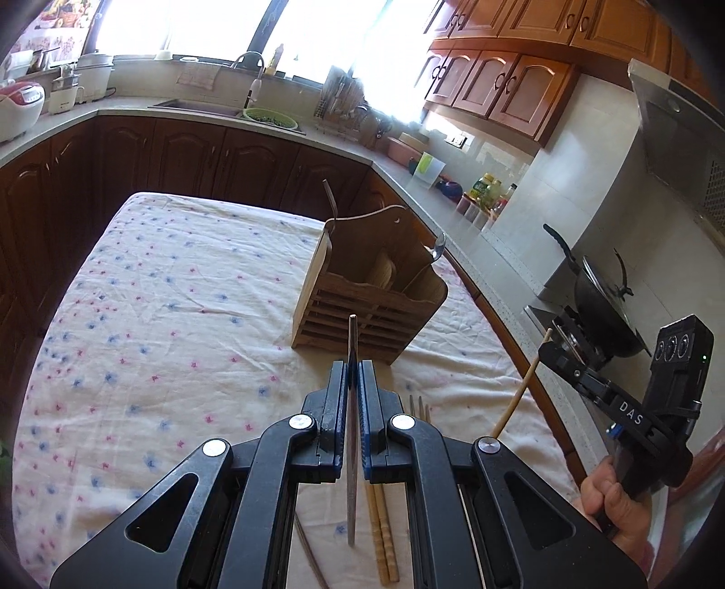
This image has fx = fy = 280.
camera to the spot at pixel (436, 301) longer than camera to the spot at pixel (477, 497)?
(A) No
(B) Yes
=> (B)
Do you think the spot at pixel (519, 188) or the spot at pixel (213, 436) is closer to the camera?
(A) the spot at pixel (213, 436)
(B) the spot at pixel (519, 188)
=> (A)
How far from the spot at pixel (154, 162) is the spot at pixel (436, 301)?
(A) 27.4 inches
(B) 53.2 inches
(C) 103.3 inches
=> (B)
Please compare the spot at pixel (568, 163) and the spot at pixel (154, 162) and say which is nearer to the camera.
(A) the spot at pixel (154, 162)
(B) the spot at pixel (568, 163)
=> (B)
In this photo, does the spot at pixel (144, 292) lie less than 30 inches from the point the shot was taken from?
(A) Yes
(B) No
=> (A)
